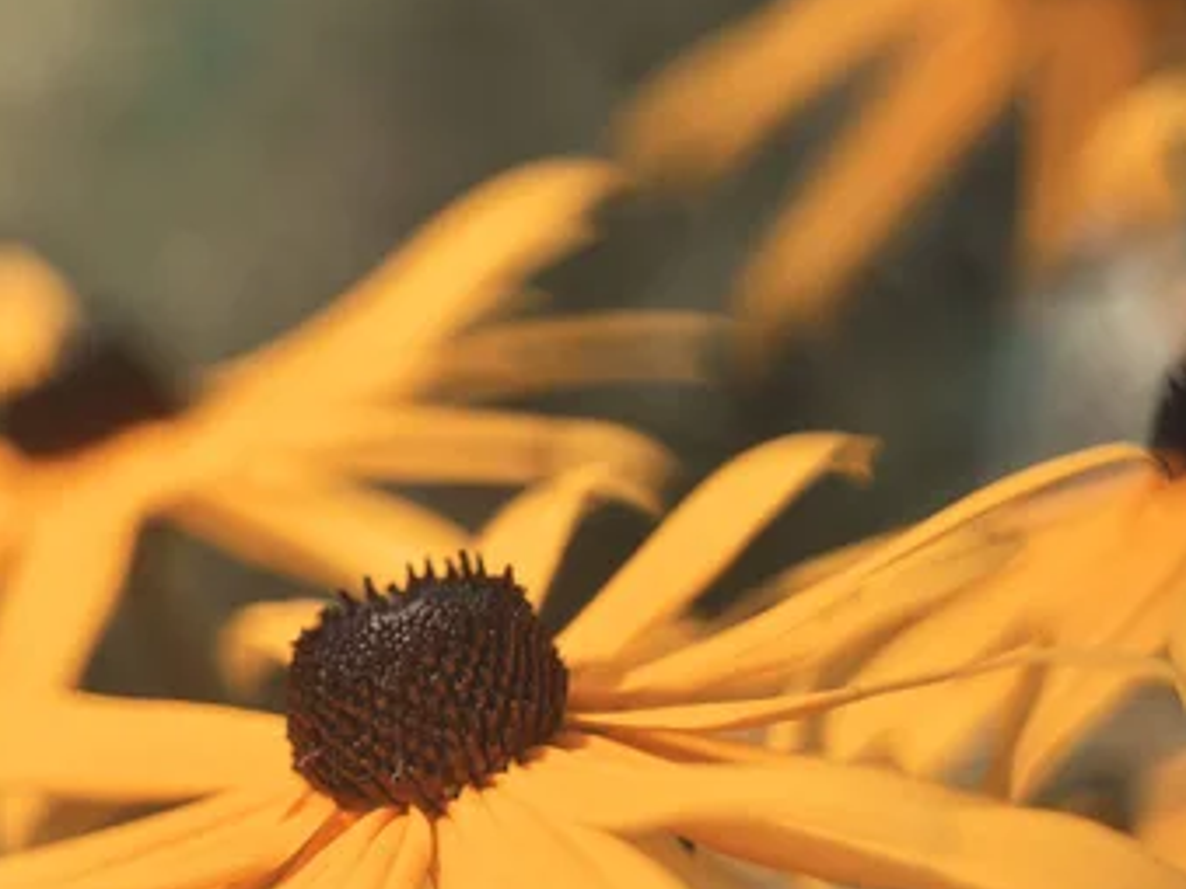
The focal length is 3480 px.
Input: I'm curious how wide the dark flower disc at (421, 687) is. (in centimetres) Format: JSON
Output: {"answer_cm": 1.6}
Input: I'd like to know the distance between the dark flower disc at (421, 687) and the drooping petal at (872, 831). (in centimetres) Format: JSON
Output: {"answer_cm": 3.0}
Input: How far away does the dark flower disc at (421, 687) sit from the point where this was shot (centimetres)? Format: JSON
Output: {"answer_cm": 20.1}
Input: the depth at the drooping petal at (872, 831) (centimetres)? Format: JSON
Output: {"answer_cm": 18.6}
